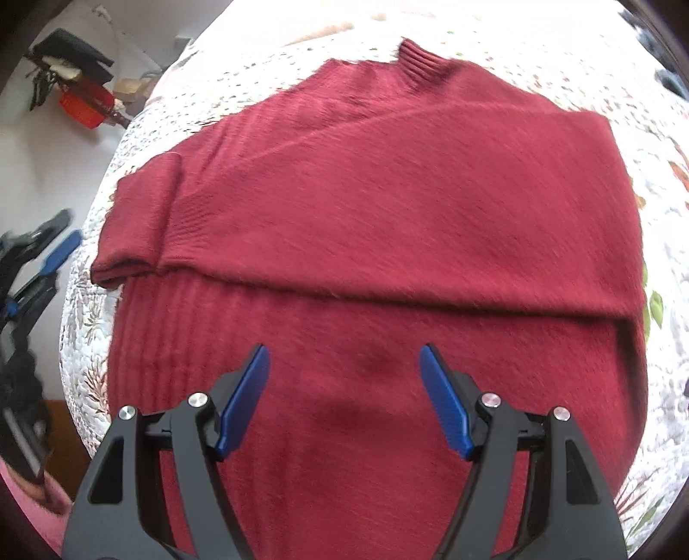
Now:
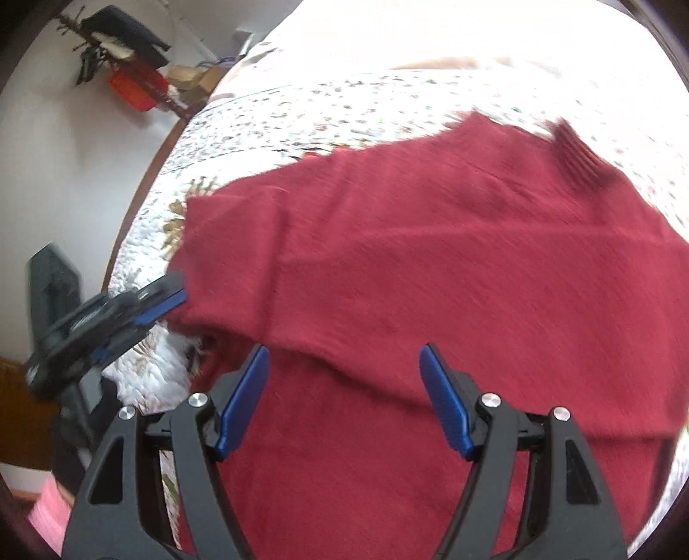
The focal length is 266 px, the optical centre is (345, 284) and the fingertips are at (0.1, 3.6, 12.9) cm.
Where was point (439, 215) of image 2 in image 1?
[282, 138]
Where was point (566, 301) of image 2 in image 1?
[396, 169]
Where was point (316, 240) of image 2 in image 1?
[198, 183]
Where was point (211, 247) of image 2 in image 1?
[126, 206]
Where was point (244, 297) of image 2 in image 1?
[146, 237]
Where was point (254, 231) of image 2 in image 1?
[153, 184]
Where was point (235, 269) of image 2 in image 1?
[139, 215]
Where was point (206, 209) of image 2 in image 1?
[128, 182]
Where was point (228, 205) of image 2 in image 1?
[142, 175]
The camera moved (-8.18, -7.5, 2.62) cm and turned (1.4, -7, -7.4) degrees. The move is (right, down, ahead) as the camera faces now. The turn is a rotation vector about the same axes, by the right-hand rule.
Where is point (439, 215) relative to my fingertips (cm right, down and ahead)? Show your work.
Match in image 1: (282, 138)
Lens distortion: too large to triangulate
Depth ≈ 18.1 cm
Right of the camera ≈ 6.9 cm
Down from the camera ≈ -5.0 cm
From the fingertips = (right, down, depth) − fingertips = (6.9, -5.0, 18.1) − (0.1, 3.6, 12.9) = (6.8, -8.6, 5.2) cm
Between the fingers? no
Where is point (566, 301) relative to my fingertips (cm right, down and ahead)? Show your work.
Match in image 1: (396, 169)
Lens distortion: too large to triangulate
Depth ≈ 12.9 cm
Right of the camera ≈ 14.5 cm
Down from the camera ≈ 1.2 cm
From the fingertips = (right, down, depth) − fingertips = (14.5, 1.2, 12.9) − (0.1, 3.6, 12.9) = (14.4, -2.4, 0.0) cm
Between the fingers? no
